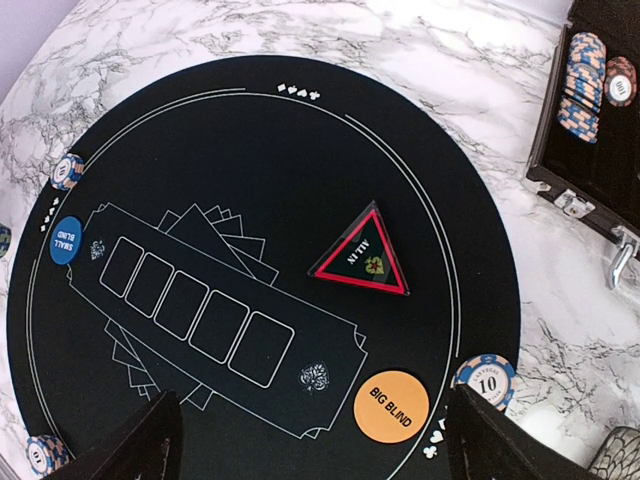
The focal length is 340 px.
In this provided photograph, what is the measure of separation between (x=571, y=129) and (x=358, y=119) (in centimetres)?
17.7

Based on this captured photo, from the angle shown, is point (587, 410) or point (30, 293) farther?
point (30, 293)

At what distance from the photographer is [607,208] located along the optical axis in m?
0.184

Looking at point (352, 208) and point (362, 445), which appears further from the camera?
point (352, 208)

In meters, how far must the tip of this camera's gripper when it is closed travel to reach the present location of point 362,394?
0.126

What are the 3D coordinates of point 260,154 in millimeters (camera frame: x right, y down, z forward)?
(-41, -67, 271)

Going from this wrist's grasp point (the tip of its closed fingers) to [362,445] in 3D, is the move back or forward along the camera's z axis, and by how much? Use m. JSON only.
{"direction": "forward", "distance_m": 0.104}

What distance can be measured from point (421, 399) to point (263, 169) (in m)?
0.204

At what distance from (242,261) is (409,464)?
0.185 metres

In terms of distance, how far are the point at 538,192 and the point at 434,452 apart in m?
0.202

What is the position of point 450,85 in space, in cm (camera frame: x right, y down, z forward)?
(12.3, -13.4, 26.9)

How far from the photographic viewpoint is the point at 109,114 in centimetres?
32.3

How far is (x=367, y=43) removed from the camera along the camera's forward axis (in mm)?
296

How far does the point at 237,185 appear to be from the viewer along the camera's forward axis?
0.266 m

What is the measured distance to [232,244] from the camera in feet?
0.828

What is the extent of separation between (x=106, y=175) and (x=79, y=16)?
0.431 meters

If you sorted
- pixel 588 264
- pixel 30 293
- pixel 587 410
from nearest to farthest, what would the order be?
pixel 587 410
pixel 588 264
pixel 30 293

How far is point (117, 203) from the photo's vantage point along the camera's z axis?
283mm

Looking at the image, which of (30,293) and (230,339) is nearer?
(230,339)

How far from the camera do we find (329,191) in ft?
0.829

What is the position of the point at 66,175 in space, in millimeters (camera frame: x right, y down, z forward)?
(-253, -64, 290)

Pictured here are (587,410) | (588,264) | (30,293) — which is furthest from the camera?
(30,293)

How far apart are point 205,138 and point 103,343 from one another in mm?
199

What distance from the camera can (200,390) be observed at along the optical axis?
0.733 feet

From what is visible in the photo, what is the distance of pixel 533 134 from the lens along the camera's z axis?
0.801ft

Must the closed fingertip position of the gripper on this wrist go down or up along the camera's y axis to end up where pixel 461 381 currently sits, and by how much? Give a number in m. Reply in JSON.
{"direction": "down", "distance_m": 0.036}

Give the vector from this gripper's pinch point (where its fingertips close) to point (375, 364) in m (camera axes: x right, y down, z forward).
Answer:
(0.040, 0.031, 0.119)
